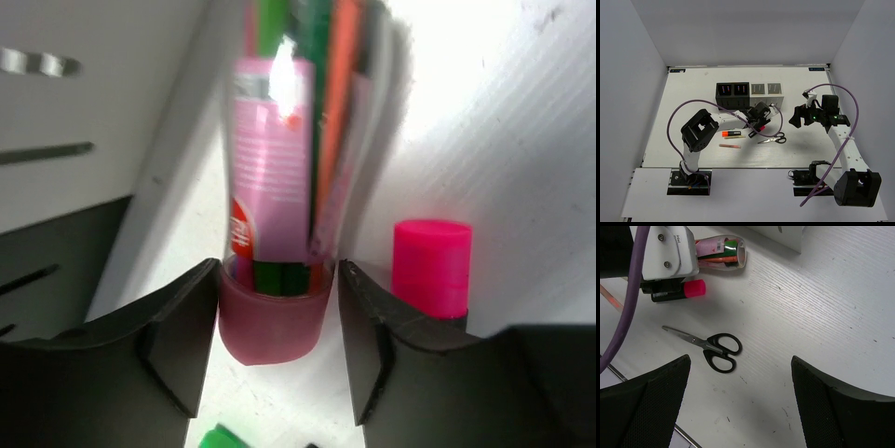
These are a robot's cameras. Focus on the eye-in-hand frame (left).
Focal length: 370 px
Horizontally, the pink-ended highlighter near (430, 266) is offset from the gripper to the right.
